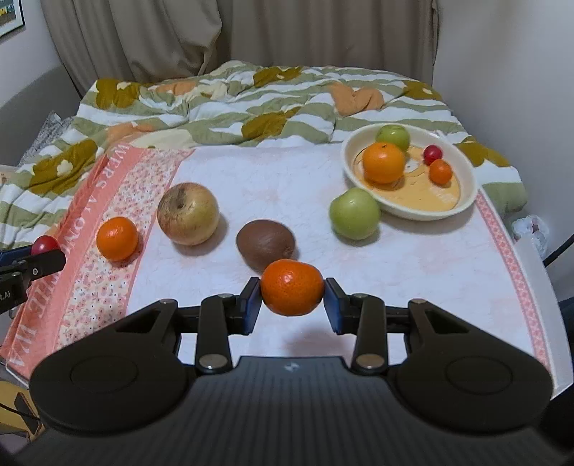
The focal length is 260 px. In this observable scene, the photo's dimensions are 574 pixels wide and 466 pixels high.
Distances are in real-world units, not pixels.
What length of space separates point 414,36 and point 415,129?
1.20 metres

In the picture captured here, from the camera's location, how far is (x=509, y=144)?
2.227 feet

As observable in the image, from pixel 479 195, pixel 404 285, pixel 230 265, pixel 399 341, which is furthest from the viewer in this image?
pixel 479 195

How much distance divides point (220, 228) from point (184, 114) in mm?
785

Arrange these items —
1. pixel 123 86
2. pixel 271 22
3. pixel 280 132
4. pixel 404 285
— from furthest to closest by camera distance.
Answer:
pixel 271 22 → pixel 123 86 → pixel 280 132 → pixel 404 285

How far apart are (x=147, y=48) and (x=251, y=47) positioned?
571mm

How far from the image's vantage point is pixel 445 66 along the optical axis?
98.8 cm

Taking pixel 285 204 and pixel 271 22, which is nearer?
pixel 285 204

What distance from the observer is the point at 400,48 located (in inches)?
46.21

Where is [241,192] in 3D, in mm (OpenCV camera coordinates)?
(-65, -37, 357)

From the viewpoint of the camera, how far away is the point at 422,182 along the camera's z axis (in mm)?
344

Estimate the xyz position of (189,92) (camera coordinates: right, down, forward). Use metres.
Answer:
(-0.428, -0.543, 0.985)

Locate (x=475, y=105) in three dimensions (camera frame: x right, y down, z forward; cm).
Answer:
(77.4, -48.0, 84.3)

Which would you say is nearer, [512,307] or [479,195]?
[512,307]

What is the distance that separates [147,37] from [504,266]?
1.61m

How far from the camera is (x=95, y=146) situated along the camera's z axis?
31.48 inches

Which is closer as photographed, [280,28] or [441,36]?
[441,36]

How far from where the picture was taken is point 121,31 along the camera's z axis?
0.93 m

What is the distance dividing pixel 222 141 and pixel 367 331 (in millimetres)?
788

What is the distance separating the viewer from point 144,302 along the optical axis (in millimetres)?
257

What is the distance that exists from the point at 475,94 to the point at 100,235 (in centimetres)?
126.6

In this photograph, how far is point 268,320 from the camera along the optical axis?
0.794ft

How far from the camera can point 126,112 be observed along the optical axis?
2.896 ft
